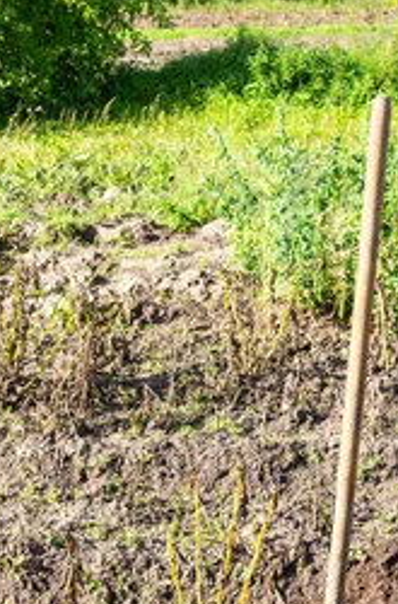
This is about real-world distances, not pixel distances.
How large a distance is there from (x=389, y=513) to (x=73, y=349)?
5.41 ft

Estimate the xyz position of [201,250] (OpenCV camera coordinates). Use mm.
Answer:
(12, -283, 7372)

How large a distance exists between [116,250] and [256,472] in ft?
9.25

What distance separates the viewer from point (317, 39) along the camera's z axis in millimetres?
17094

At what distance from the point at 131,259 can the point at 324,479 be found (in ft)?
8.88

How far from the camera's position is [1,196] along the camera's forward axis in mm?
8603

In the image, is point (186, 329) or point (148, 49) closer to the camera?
point (186, 329)

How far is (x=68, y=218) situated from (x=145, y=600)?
4.18 metres

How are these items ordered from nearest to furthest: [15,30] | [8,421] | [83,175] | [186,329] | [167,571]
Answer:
[167,571], [8,421], [186,329], [83,175], [15,30]

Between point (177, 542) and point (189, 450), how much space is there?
63 centimetres

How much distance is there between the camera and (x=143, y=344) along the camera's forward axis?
19.5 ft

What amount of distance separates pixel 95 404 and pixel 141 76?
941 cm

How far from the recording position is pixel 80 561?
13.6 ft

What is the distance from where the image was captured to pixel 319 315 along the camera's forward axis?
6.28m

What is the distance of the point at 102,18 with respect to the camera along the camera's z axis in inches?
502

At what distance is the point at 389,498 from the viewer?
473cm

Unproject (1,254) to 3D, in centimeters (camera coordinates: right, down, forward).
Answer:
(-109, -26, 736)

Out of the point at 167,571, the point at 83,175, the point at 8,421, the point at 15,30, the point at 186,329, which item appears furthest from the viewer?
the point at 15,30

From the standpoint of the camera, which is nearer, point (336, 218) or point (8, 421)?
point (8, 421)

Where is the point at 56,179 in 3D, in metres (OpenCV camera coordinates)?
(-0.96, -0.82, 9.06)

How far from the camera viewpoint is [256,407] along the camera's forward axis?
17.5ft

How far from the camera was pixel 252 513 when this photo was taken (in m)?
4.57

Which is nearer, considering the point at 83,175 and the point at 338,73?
the point at 83,175
